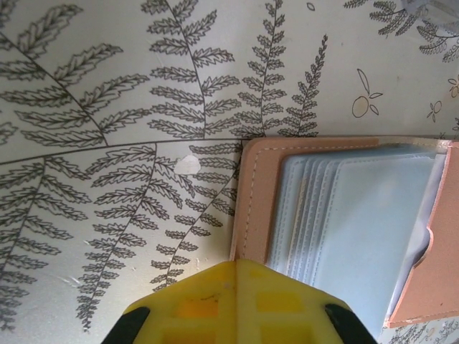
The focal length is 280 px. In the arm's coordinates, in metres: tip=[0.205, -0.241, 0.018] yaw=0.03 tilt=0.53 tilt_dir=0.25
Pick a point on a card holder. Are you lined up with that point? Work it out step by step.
Card holder: pixel (252, 201)
Where the gripper would land: (230, 266)
Gap right in the picture ≈ 0.005 m
Gap up in the picture ≈ 0.027 m
Picture right, in the arm's axes = (cos(yaw), sin(yaw)) = (cos(0.03), sin(0.03)) = (1.000, 0.030)
Picture up, in the arm's axes = (-sin(yaw), cos(yaw)) = (-0.030, 1.000)
Move = gap right · picture right + gap up · picture up = 0.005 · (1.000, 0.030) + 0.027 · (-0.030, 1.000) = (0.004, 0.027) m
Goal = tip + move = (0.205, -0.241) + (0.004, 0.027) = (0.209, -0.214) m
Length of the move = √(0.004² + 0.027²) = 0.027 m
Lined up (within 0.02 m)? 0.027 ≥ 0.02, so no
